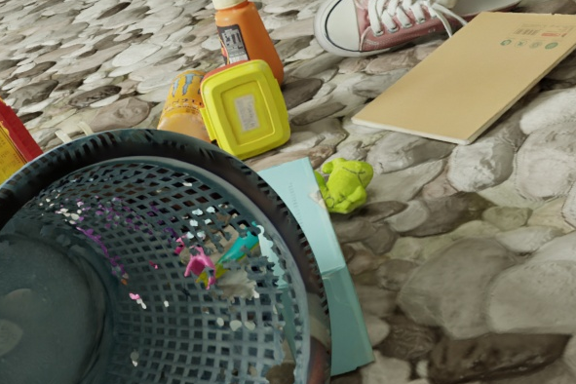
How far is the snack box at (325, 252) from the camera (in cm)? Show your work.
Edge pixels: (282, 163), (357, 368)
True size ≈ 15.0 cm
Size in the image = √((357 − 282)² + (368 − 163)²) = 218 px
Focal length ≈ 890 px
Depth = focal length × true size ÷ size in the image = 890 × 15.0 ÷ 218 = 61.2 cm
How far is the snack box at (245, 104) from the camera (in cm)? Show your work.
Edge pixels: (226, 65), (257, 155)
True size ≈ 9.7 cm
Size in the image = √((257 − 226)² + (155 − 65)²) = 95 px
Depth = focal length × true size ÷ size in the image = 890 × 9.7 ÷ 95 = 90.9 cm
